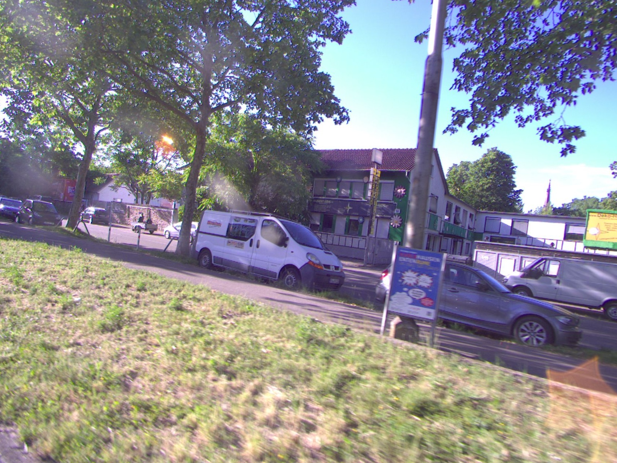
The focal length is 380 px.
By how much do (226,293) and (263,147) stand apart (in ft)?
16.4

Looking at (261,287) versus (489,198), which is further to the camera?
(489,198)

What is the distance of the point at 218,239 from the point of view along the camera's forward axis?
39.2ft

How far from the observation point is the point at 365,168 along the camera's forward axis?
30.1 meters

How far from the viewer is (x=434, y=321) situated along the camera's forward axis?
16.2 ft

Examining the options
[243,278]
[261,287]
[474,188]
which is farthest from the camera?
[474,188]

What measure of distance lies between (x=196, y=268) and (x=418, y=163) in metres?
8.49

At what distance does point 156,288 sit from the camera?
6.71 meters

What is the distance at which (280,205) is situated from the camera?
2853 centimetres

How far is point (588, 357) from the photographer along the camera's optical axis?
607cm

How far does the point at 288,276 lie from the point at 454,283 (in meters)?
4.17

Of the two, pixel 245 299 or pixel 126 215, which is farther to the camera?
pixel 126 215

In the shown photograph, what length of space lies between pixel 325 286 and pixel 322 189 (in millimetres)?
22999

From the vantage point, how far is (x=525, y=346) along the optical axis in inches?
255

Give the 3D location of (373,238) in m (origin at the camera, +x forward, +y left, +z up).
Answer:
(24.62, -4.25, -0.44)

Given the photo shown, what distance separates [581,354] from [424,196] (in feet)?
13.8

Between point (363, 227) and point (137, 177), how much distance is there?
23.3 m

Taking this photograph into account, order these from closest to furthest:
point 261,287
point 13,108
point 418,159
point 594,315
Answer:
point 418,159 → point 261,287 → point 594,315 → point 13,108

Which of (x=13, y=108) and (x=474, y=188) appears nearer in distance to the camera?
(x=13, y=108)

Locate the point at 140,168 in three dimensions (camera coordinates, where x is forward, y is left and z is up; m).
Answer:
(37.89, 16.49, 5.95)

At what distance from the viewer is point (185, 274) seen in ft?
32.8

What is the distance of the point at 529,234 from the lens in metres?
48.1

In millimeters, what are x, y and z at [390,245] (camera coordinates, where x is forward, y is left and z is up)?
(26916, -5799, -984)
